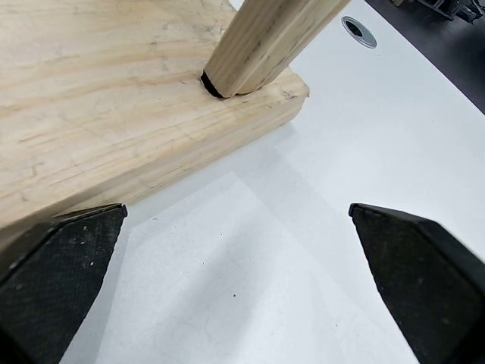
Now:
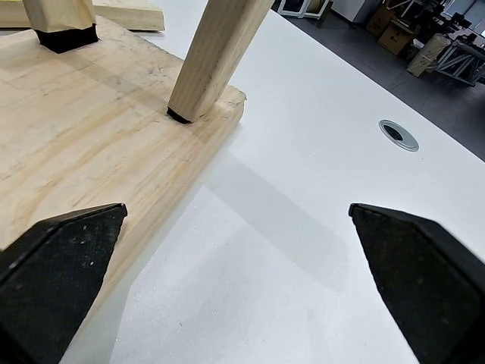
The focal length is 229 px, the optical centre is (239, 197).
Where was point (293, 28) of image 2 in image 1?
out of view
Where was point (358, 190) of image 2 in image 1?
[313, 74]
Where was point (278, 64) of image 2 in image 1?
out of view
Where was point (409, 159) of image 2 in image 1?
[366, 55]
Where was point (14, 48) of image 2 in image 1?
out of view
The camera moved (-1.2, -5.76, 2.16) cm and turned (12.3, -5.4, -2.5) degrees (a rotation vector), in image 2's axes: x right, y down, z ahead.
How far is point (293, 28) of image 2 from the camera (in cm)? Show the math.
Match in image 1: out of view, so can't triangulate
Depth by eye: about 41.2 cm
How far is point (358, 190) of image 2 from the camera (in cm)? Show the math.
Match in image 1: (313, 74)
Lens distortion: small
Without the rotation = (313, 74) rotated by (-12.3, 5.4, 2.5) degrees = (334, 132)
Disparity in y = 132 - 190 = -58 px
Pixels from centre = 132 - 197 = -65 px
Depth = (focal length * move down - pixels from centre * move ahead) / disparity = (229 * (-5.76) - (-65) * 2.16) / (-58) = (-1319.04 - (-140.4)) / (-58) = -1178.64 / (-58) = 20.3 cm
